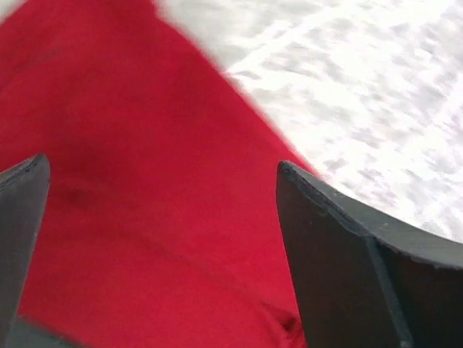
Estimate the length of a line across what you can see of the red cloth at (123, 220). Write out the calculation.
Actual span ≈ 23.1 cm
Edges: (21, 313), (250, 107)
Span in pixels = √((250 − 21)² + (313 − 107)²) = 308 px
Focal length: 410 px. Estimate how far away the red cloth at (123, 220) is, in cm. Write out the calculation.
Depth = focal length × actual span / span in pixels = 410 × 23.1 / 308 = 30.8 cm
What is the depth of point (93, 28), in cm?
25.7
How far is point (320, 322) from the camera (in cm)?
10.2
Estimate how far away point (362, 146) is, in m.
0.404
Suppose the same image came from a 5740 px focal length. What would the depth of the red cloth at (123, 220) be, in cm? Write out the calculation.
Depth = focal length × actual span / span in pixels = 5740 × 23.1 / 308 = 430.5 cm
